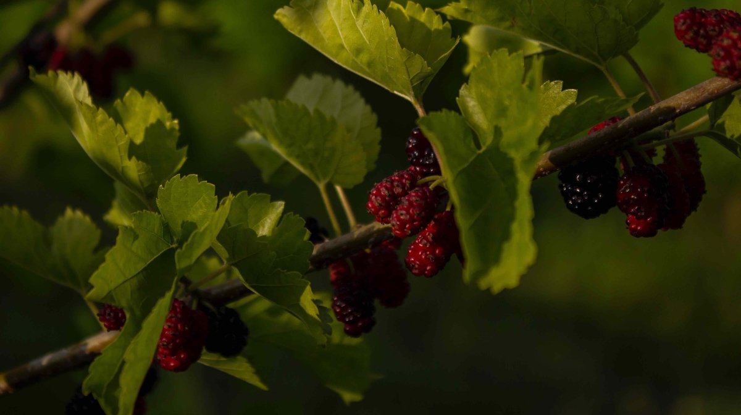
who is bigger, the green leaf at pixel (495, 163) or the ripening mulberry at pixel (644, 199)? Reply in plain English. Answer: Of the two objects, the green leaf at pixel (495, 163) and the ripening mulberry at pixel (644, 199), the larger is the green leaf.
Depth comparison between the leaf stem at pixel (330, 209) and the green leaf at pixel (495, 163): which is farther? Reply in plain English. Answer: Between the leaf stem at pixel (330, 209) and the green leaf at pixel (495, 163), the one lying at greater depth is the leaf stem.
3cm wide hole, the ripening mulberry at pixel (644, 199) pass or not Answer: yes
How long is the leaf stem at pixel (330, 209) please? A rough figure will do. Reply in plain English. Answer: The overall length of the leaf stem at pixel (330, 209) works out to 2cm.
